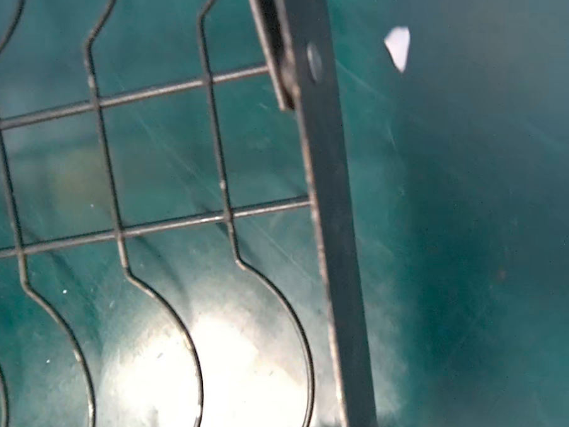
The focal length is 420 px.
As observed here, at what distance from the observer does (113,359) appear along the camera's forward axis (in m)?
0.16

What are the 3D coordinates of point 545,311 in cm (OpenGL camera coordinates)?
(8.0, -2.8, -11.9)

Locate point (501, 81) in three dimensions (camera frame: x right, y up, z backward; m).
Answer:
(0.064, 0.037, -0.117)

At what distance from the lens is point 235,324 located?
150 mm

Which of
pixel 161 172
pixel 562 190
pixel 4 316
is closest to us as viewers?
pixel 562 190

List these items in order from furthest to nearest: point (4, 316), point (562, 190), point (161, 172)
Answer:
point (4, 316)
point (161, 172)
point (562, 190)

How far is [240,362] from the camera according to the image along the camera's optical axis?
0.492 feet

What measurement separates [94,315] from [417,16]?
144 mm

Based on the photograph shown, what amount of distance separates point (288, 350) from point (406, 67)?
0.09 meters

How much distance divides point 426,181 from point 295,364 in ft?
0.23

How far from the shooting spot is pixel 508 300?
4.80 inches

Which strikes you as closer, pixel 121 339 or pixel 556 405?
pixel 556 405

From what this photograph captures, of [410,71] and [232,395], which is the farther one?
[232,395]

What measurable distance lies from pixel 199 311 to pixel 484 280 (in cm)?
9.6

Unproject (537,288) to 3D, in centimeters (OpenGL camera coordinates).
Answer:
(7.8, -2.1, -11.9)

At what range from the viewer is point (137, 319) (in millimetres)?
159

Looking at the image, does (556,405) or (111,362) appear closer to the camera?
(556,405)

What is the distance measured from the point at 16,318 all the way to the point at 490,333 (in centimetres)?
16.6

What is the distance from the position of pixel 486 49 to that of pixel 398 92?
0.092ft

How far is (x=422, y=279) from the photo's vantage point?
0.13 metres

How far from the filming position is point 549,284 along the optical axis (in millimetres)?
118

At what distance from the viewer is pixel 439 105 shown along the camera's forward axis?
123 mm

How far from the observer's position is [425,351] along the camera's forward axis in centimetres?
13.1
